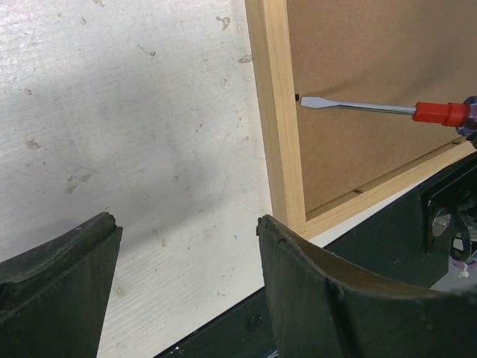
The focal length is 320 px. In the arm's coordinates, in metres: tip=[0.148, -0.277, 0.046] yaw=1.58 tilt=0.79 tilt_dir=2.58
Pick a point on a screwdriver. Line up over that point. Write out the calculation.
Screwdriver: pixel (467, 115)
Going straight down, the gripper lands at: (157, 199)
Offset right in the image ~ 0.147 m
Offset up in the image ~ 0.046 m
Image right, in the arm's axes = (cos(yaw), sin(yaw)) = (cos(1.58), sin(1.58)) = (-0.009, 1.000)
Image up, in the arm's axes = (-sin(yaw), cos(yaw)) = (-1.000, -0.009)
Move = offset right * image right + offset up * image up = 0.147 * (-0.009, 1.000) + 0.046 * (-1.000, -0.009) = (-0.047, 0.147) m
New position = tip + move = (0.148, -0.277) + (-0.047, 0.147) = (0.101, -0.130) m
Length of the move = sqrt((-0.047)**2 + 0.147**2) = 0.154 m
Lined up to begin with (within 0.02 m)? 0.154 >= 0.02, so no
